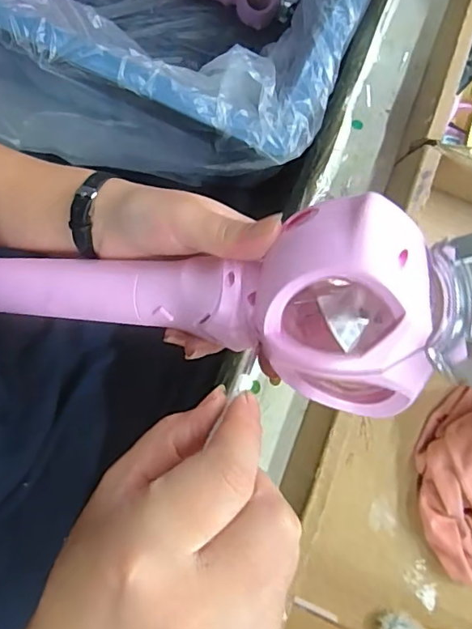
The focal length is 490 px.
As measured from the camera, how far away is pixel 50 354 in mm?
437

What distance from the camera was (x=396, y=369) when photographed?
220 mm

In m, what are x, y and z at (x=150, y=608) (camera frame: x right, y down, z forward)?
(-0.029, 0.086, 0.173)

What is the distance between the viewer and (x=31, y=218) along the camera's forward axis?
0.307 m

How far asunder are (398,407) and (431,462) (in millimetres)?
193

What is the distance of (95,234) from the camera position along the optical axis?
289 mm

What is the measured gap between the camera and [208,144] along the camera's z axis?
435 millimetres

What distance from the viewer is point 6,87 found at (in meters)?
0.446

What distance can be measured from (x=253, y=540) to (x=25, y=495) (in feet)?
0.996

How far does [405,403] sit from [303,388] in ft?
0.139

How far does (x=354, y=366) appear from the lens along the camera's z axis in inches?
8.53

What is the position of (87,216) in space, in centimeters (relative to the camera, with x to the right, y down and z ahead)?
(-9.1, -6.1, 27.9)

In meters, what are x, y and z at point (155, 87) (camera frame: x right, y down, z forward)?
(-0.067, -0.192, 0.377)

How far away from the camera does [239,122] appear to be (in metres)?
0.385

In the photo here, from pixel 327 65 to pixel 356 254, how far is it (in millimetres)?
280

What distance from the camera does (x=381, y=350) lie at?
0.698 feet
